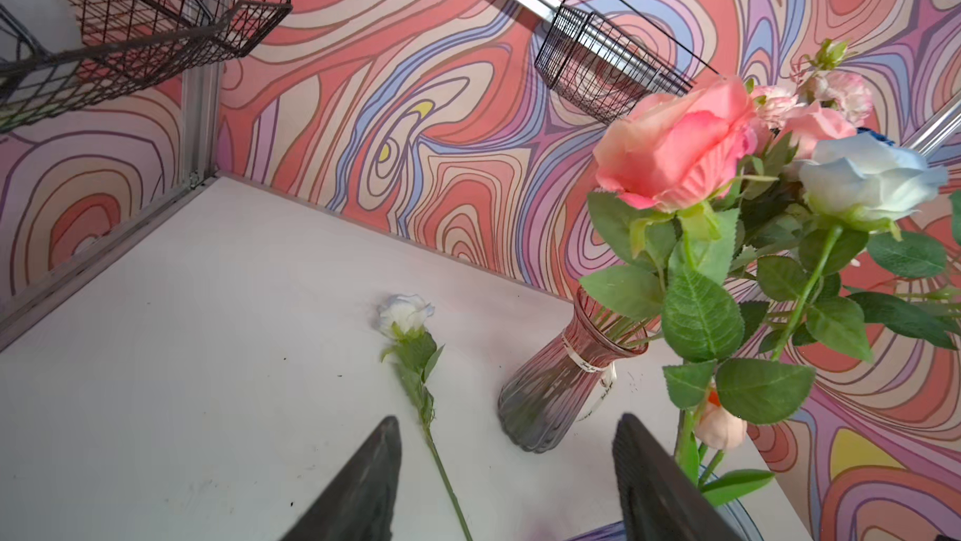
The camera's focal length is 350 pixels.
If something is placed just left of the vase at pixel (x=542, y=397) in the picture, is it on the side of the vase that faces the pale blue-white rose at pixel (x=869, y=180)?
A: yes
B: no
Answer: B: no
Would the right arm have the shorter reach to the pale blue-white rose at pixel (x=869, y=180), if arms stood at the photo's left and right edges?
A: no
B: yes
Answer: B: yes
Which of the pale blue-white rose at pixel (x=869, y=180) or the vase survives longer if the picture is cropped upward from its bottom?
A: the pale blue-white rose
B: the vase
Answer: A: the pale blue-white rose
